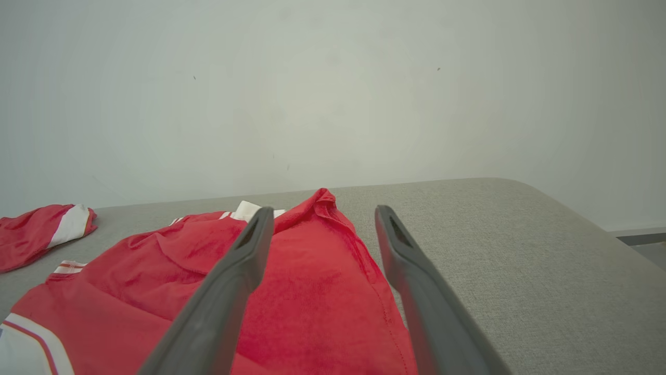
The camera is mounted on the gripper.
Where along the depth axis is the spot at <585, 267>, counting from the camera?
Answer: 26.7 centimetres.
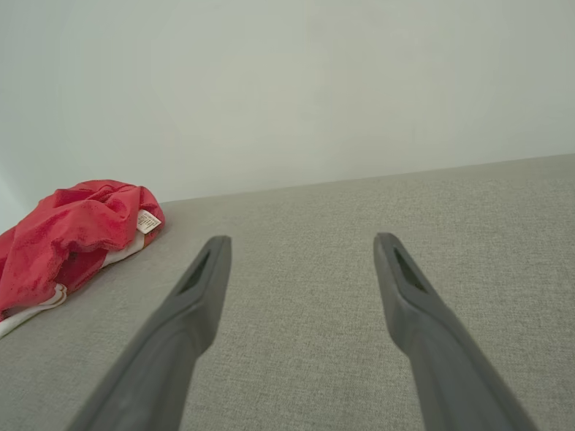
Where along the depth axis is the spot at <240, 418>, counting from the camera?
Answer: 20.6 centimetres.
